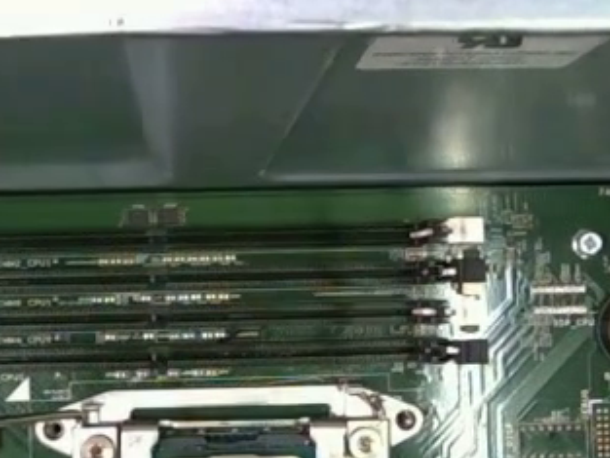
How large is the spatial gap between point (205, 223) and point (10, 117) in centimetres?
7.6

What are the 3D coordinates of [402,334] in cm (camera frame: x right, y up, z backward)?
(2.5, -2.8, -21.1)

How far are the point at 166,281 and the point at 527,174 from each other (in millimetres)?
98

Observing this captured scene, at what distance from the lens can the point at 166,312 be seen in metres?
0.202

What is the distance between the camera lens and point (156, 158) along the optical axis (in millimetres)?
170

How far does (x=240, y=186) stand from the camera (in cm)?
20.0

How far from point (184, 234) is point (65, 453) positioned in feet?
0.216

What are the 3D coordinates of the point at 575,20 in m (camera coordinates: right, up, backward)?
(0.021, 0.017, -0.066)

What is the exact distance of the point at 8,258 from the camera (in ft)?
0.645

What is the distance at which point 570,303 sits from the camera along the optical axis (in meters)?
0.222

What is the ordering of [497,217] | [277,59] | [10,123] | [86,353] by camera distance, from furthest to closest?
[497,217] → [86,353] → [10,123] → [277,59]

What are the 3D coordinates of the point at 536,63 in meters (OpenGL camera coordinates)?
(0.032, 0.023, -0.114)

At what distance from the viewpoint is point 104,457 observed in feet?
0.630

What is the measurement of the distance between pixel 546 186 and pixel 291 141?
0.089 metres

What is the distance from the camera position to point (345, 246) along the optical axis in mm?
211

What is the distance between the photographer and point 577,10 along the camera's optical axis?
0.066 meters

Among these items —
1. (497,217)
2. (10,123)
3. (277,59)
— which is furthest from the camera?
(497,217)

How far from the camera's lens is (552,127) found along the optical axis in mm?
157

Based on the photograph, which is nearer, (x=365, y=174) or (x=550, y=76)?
(x=550, y=76)

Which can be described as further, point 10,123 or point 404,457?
point 404,457

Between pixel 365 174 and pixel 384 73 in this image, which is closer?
pixel 384 73

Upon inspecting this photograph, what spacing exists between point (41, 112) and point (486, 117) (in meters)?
0.080
